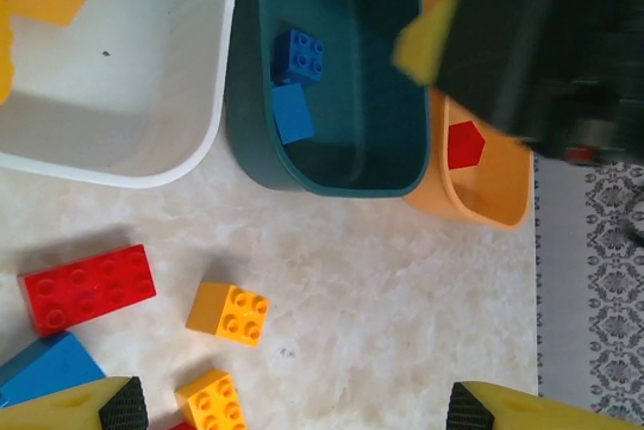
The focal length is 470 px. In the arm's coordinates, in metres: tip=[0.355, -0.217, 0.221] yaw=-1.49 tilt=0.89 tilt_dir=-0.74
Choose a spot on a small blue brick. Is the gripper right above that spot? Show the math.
Small blue brick: at (54, 365)
Where the gripper would land: (43, 328)
Error right in the picture: about 0.003 m
Error up in the picture: about -0.017 m
Picture right, in the arm's axes = (cos(yaw), sin(yaw)) = (cos(-1.49), sin(-1.49)) = (0.081, -0.997)
Picture up, in the arm's axes = (-sin(yaw), cos(yaw)) = (0.997, 0.081)
Move = error right * picture right + error up * picture up = 0.003 * (0.081, -0.997) + (-0.017) * (0.997, 0.081) = (-0.017, -0.004) m
Target = tip + move = (0.355, -0.217) + (-0.017, -0.004) = (0.338, -0.221) m
Length of the move = sqrt((-0.017)^2 + (-0.004)^2) = 0.017 m
Lined up (within 0.02 m)? 0.017 < 0.02, so yes
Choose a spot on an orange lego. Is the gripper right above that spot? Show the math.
Orange lego: at (210, 403)
Where the gripper would land: (43, 328)
Error right in the picture: about 0.095 m
Error up in the picture: about -0.051 m
Picture right, in the arm's axes = (cos(yaw), sin(yaw)) = (cos(-1.49), sin(-1.49)) = (0.081, -0.997)
Picture up, in the arm's axes = (-sin(yaw), cos(yaw)) = (0.997, 0.081)
Move = error right * picture right + error up * picture up = 0.095 * (0.081, -0.997) + (-0.051) * (0.997, 0.081) = (-0.043, -0.099) m
Target = tip + move = (0.355, -0.217) + (-0.043, -0.099) = (0.312, -0.316) m
Length of the move = sqrt((-0.043)^2 + (-0.099)^2) = 0.108 m
Lined up (within 0.02 m)? 0.108 >= 0.02, so no
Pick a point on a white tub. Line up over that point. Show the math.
White tub: at (114, 103)
Where the gripper would land: (43, 328)
Error right in the picture: about 0.035 m
Error up in the picture: about 0.129 m
Picture right, in the arm's axes = (cos(yaw), sin(yaw)) = (cos(-1.49), sin(-1.49)) = (0.081, -0.997)
Picture up, in the arm's axes = (-sin(yaw), cos(yaw)) = (0.997, 0.081)
Move = error right * picture right + error up * picture up = 0.035 * (0.081, -0.997) + 0.129 * (0.997, 0.081) = (0.131, -0.024) m
Target = tip + move = (0.355, -0.217) + (0.131, -0.024) = (0.486, -0.241) m
Length of the move = sqrt(0.131^2 + (-0.024)^2) = 0.133 m
Lined up to begin with (within 0.02 m)? 0.133 >= 0.02, so no
